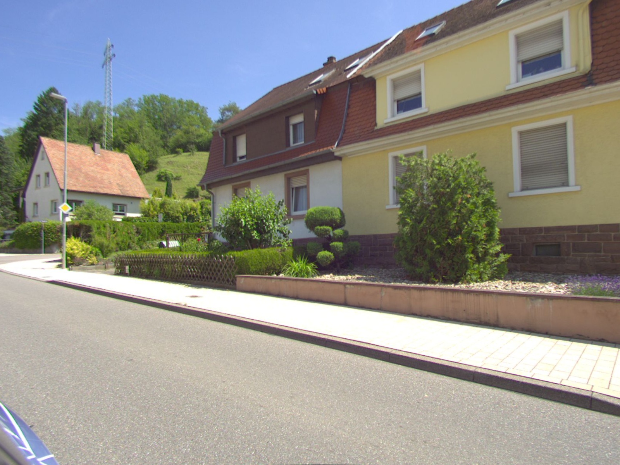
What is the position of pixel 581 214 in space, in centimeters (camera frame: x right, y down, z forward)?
(604, -39, 842)

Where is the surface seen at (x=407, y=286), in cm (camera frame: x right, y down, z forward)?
(169, 91, 664)

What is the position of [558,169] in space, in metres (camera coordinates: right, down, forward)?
(5.83, -1.43, 8.87)

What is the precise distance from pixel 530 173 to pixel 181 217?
3873 cm

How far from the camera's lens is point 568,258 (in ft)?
28.0

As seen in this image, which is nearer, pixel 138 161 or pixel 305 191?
pixel 305 191

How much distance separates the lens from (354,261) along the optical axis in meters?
12.8

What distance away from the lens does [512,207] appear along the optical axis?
9.41 meters

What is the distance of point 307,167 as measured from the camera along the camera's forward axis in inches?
566

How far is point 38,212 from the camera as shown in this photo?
40.0 m

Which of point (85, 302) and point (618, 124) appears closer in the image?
point (618, 124)

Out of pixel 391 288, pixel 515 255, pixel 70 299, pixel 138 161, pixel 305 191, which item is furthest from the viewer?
pixel 138 161

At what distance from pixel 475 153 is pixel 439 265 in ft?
8.27

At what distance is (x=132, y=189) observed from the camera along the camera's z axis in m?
43.4

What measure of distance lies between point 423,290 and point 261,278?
4.13m

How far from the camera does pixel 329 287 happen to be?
7.80m

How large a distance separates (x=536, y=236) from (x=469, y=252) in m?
2.60

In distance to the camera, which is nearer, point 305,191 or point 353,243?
point 353,243

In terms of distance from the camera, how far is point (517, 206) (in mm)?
9324

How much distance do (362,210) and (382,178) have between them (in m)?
1.21

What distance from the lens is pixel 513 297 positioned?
5537mm

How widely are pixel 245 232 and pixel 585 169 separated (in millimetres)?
8319

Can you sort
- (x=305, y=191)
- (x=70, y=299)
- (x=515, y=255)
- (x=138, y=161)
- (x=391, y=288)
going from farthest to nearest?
1. (x=138, y=161)
2. (x=305, y=191)
3. (x=70, y=299)
4. (x=515, y=255)
5. (x=391, y=288)
